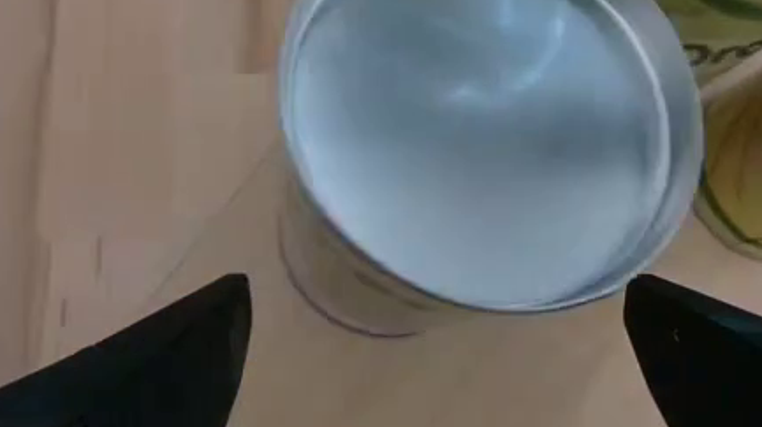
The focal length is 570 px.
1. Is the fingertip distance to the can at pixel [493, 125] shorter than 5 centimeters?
Yes.
